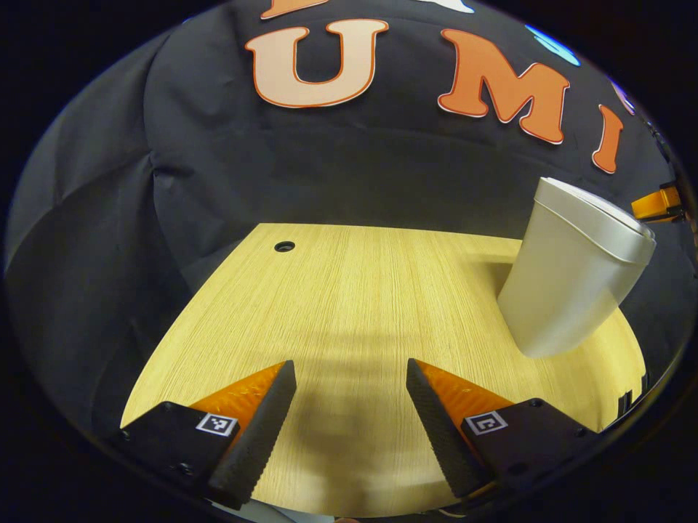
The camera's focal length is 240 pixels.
The distance from the camera to point [427, 159] comes out to 0.412 metres.
The z-distance from the camera to point [170, 181] is 0.415 metres.
Seen from the camera, the bare wooden desk at [346, 290] lies at a depth of 0.351 metres.
The straight-line distance between point [403, 109] and the bare wooden desk at [346, 290] is 0.393 metres.
Along the camera's viewing axis, point [348, 227] is 0.537 metres out.
The estimated depth of point [403, 109] from the camera is 0.343 metres.
The depth at point [296, 354] is 0.250 metres.
